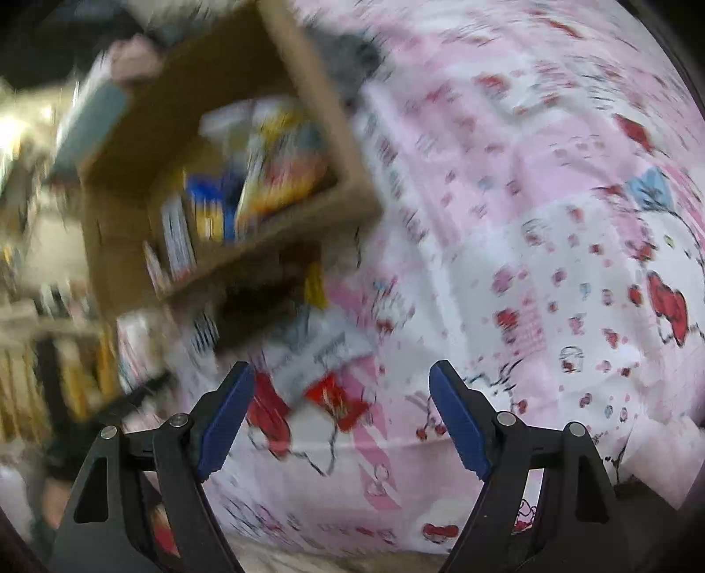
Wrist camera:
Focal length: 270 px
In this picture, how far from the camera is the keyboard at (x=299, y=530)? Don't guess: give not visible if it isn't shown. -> not visible
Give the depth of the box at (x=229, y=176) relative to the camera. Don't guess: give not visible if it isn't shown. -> around 7.0 inches
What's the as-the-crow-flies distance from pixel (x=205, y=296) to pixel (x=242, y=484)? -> around 7.2 inches
